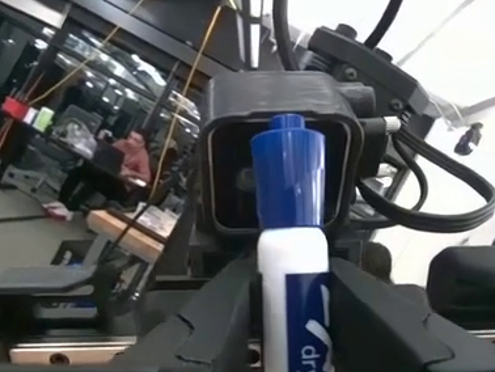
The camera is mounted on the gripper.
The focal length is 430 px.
### Give the straight-line distance between the blue marker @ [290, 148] and the tool tip.
3.4 centimeters.

